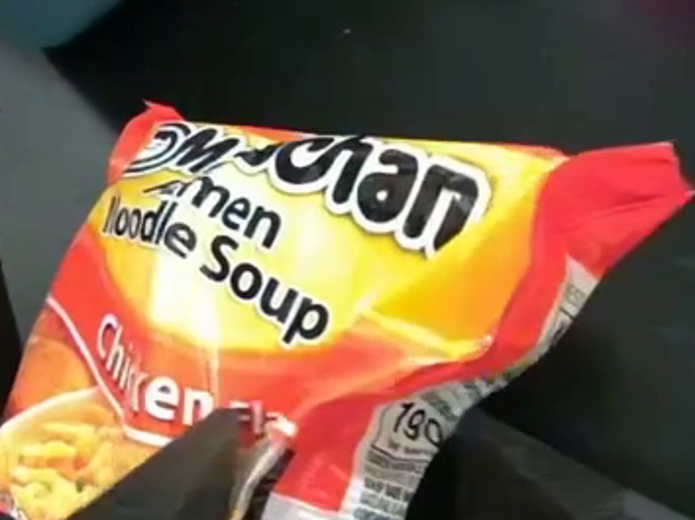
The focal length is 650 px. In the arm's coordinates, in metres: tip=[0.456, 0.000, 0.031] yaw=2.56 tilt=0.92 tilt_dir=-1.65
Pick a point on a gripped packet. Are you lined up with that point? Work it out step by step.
Gripped packet: pixel (322, 281)
Spot straight below the gripper: (362, 446)
Offset right in the picture ≈ 0.004 m
Offset up in the picture ≈ 0.021 m
Picture right, in the arm's axes = (cos(yaw), sin(yaw)) = (cos(2.56), sin(2.56)) = (-0.836, 0.549)
Picture up, in the arm's axes = (-sin(yaw), cos(yaw)) = (-0.549, -0.836)
Move = offset right · picture right + offset up · picture up = 0.004 · (-0.836, 0.549) + 0.021 · (-0.549, -0.836) = (-0.015, -0.015) m
New position = tip + move = (0.456, 0.000) + (-0.015, -0.015) = (0.441, -0.015) m
Distance to move = √((-0.015)² + (-0.015)²) = 0.021 m
Lined up (within 0.02 m)? 0.021 ≥ 0.02, so no
